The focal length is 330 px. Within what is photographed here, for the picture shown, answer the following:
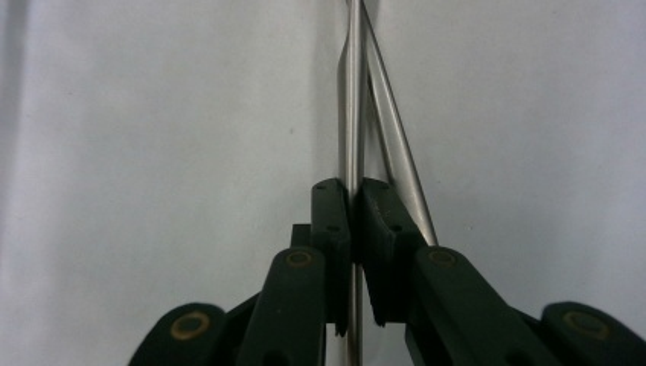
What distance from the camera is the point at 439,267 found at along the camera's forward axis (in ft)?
0.214

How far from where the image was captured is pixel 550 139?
10.9cm

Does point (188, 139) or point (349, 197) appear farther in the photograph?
point (188, 139)

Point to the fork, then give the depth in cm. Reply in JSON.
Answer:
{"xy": [396, 144], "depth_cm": 9.5}

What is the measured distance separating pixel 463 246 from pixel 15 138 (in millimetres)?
163

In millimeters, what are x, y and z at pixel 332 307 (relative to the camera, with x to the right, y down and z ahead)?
(2, 28, 74)

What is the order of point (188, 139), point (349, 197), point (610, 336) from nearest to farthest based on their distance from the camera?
point (610, 336) < point (349, 197) < point (188, 139)

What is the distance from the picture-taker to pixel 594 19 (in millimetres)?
105

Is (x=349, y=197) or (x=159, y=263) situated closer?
(x=349, y=197)

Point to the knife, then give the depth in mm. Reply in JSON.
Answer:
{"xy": [351, 115], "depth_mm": 93}

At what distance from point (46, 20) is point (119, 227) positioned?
7.6cm

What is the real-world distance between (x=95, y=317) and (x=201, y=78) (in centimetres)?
9.6

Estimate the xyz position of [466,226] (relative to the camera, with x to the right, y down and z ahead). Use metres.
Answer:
(0.049, 0.015, 0.112)

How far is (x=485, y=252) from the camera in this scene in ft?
0.370

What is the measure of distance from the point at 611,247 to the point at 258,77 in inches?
5.22

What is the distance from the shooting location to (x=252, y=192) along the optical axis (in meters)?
0.115

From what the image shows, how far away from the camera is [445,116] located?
110 millimetres

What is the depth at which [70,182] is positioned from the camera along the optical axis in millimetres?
118

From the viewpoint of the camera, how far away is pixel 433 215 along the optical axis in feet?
0.366
